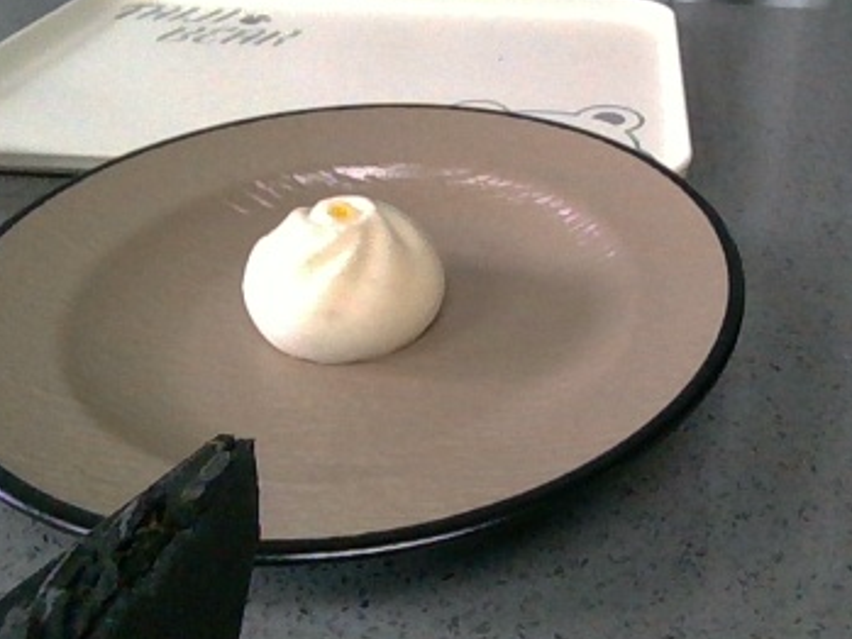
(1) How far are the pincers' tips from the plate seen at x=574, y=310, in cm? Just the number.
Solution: 20.0
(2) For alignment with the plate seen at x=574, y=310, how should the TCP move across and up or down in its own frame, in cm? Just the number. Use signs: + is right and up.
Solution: [-0.2, -9.7]
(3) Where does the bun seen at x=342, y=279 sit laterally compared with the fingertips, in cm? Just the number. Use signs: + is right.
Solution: -6.6
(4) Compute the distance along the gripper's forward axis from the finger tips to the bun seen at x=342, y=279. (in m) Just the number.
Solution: 0.152
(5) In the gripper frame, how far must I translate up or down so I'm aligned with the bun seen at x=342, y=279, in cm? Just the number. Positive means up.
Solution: -7.2
